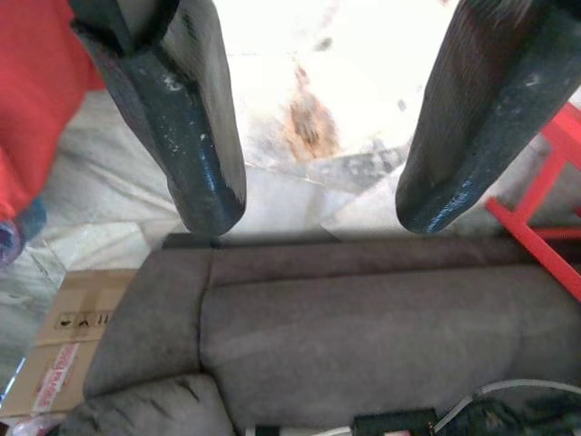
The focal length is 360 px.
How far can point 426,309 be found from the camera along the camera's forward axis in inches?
31.74

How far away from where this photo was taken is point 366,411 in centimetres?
85.5

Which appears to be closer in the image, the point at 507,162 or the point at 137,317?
the point at 507,162

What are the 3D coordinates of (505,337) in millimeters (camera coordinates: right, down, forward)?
(479, 257, 800)

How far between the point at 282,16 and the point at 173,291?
65.2cm

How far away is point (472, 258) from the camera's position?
0.94 meters

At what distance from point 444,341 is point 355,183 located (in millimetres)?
438

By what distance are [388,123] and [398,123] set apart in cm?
2.5

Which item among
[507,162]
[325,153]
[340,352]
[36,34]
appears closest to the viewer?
[507,162]

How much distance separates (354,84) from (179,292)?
0.63m

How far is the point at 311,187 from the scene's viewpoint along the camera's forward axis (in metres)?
0.96

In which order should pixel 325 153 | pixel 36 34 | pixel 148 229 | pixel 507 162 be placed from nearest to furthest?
pixel 507 162, pixel 36 34, pixel 325 153, pixel 148 229

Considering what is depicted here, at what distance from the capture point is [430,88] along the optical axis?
0.08 metres

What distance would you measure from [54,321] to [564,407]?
1401mm

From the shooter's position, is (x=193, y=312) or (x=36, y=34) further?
(x=193, y=312)

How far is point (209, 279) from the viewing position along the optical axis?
899 mm

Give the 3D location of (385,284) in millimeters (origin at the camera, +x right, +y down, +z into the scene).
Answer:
(219, 146, 847)

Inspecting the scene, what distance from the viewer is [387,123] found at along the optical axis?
0.85 m

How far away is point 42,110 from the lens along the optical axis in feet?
1.40

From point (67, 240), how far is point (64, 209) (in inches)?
5.01

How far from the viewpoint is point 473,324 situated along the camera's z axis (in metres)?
0.80

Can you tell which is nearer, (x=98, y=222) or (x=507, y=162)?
(x=507, y=162)

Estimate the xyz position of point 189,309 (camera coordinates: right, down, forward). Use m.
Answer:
(-0.242, 0.202, 0.838)
